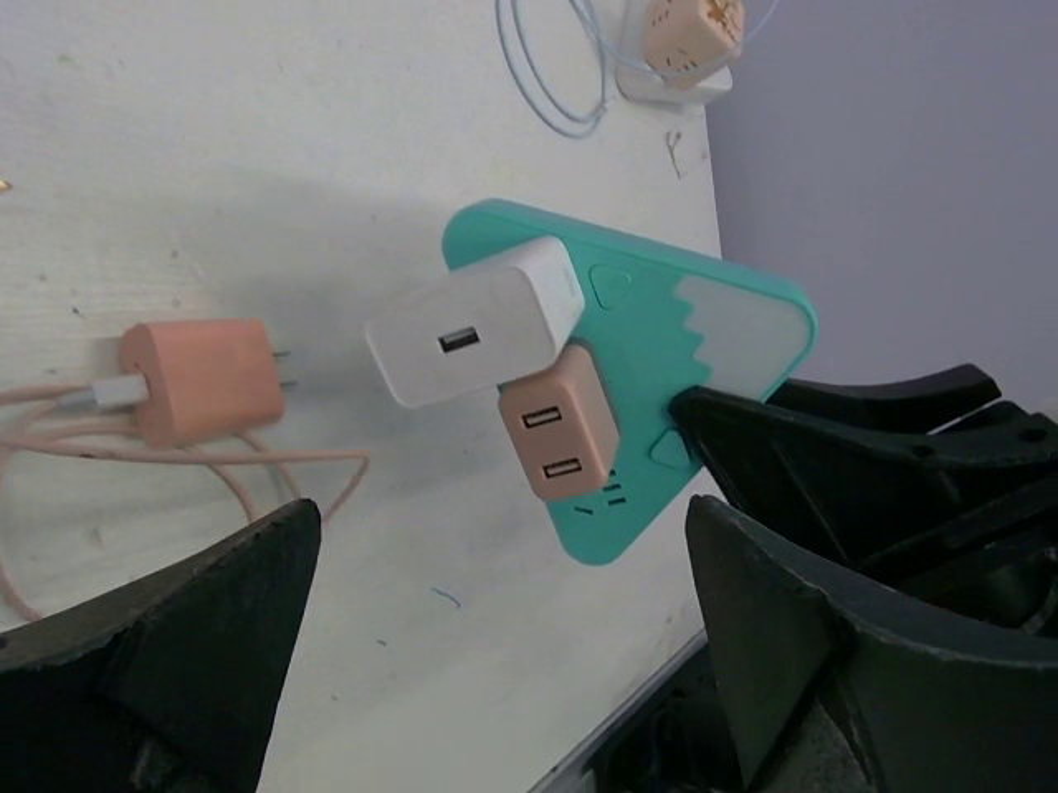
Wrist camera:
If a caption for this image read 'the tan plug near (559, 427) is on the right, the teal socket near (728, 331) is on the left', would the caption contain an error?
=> yes
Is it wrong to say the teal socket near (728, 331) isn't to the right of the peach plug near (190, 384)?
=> yes
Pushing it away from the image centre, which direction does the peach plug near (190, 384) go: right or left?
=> left
